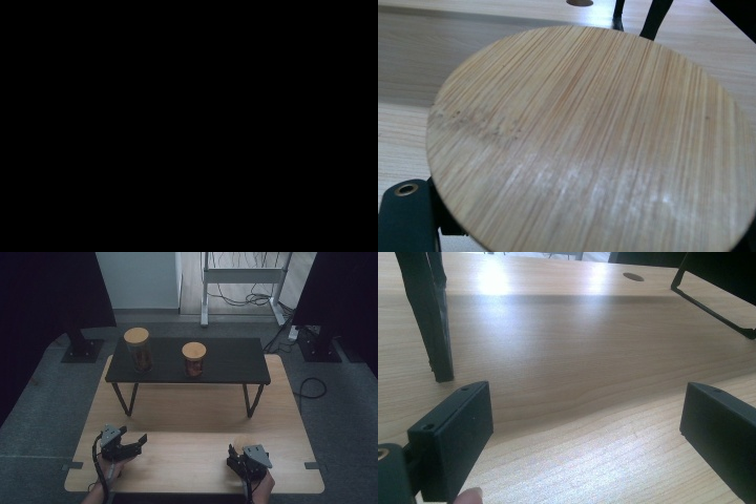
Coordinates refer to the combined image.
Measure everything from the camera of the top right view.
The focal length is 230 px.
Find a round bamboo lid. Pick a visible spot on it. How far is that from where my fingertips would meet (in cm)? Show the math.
Where the fingertips would meet: at (564, 139), depth ≈ 11.2 cm
Round bamboo lid: at (592, 141), depth ≈ 6.7 cm
Ahead = object depth − fingertip depth = 6.7 − 11.2 = -4.5 cm
Right of the fingertips ≈ 0.5 cm
Down from the fingertips ≈ -0.2 cm
Total distance = √(ahead² + right² + down²) = √((-4.5)² + 0.5² + (-0.2)²) = 4.5 cm
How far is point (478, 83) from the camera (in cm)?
8.0
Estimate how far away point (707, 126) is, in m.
0.071
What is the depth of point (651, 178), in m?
0.061
